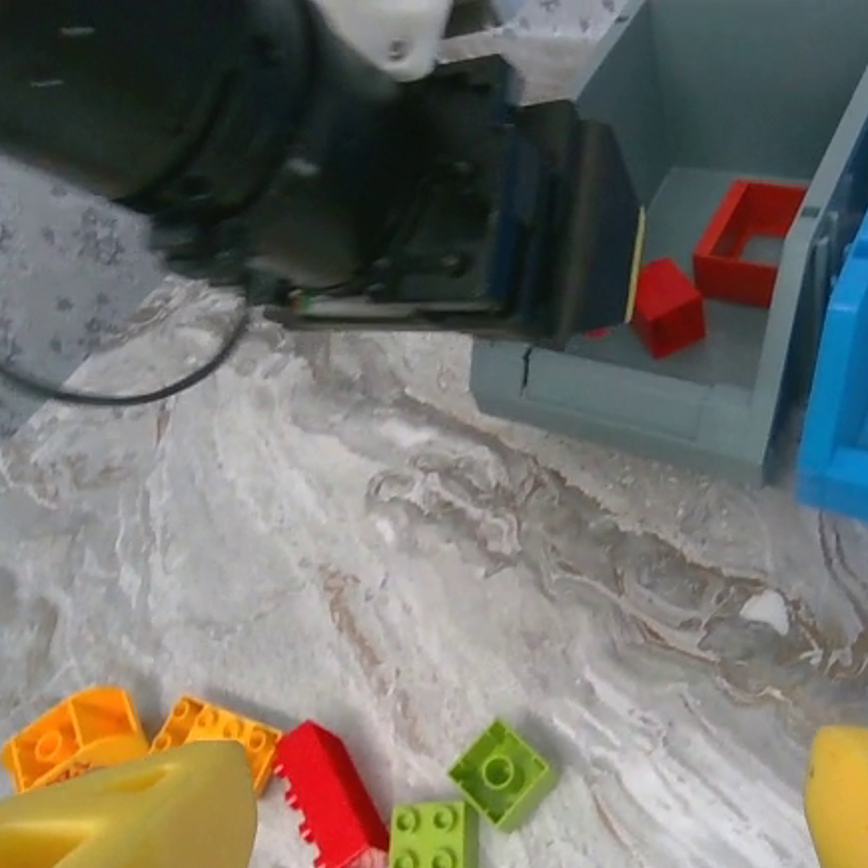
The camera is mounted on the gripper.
Input: To bring the small green brick near (501, 773) into the middle of the view after focusing on the orange lego near (88, 733), should I tell the operator to pan left or right?
Output: right
Input: Coming at the orange lego near (88, 733) from the side opposite the small green brick near (501, 773): is that the left or right in the camera image?
Output: left
